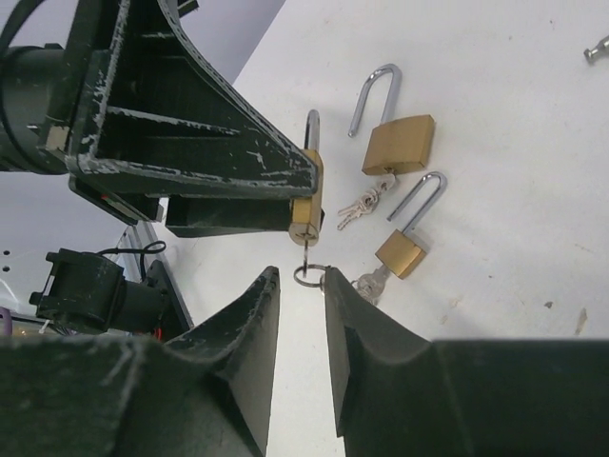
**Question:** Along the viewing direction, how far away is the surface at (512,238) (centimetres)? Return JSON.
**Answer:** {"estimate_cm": 23.0}

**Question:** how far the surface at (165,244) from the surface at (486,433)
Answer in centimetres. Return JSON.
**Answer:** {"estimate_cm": 59.7}

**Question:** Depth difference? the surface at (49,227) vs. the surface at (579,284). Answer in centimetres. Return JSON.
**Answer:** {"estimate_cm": 47.4}

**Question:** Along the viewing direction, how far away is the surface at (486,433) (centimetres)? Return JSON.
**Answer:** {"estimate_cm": 2.9}

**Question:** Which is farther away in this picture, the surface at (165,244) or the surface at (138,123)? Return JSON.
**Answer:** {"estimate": "surface at (165,244)"}

